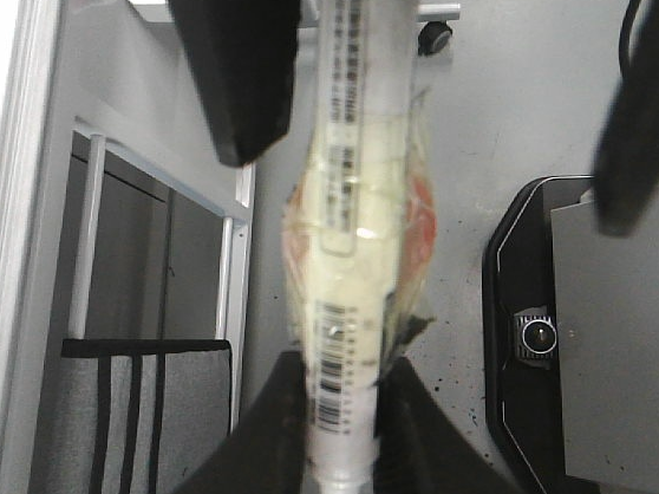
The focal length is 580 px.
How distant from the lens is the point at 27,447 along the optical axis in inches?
12.28

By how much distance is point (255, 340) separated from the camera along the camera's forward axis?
1.069 metres

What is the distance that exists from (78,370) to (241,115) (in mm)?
332

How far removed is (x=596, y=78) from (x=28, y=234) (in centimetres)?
103.8

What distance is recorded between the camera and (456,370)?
1.002m

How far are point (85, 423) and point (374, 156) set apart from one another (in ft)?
1.191

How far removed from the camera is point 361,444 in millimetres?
100

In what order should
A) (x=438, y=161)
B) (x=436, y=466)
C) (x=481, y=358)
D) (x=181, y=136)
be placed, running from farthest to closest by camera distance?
(x=438, y=161), (x=481, y=358), (x=181, y=136), (x=436, y=466)

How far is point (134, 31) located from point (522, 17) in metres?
0.872

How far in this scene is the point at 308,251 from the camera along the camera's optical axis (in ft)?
0.297

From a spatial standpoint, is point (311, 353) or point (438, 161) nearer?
point (311, 353)

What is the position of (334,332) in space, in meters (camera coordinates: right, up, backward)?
(0.001, -0.014, -0.092)

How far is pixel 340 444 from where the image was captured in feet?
0.324

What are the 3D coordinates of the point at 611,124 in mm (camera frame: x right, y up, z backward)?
(43, 19, -88)

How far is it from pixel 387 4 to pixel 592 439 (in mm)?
752

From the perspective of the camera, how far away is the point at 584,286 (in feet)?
2.461

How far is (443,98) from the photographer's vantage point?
42.87 inches

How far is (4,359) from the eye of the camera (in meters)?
0.267

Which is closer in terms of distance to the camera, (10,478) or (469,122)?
(10,478)

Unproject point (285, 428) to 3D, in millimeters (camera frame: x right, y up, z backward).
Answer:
(-6, -26, -85)

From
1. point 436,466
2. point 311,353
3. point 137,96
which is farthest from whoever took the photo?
point 137,96

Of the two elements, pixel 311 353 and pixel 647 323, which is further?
pixel 647 323

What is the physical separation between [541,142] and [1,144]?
94.9 cm
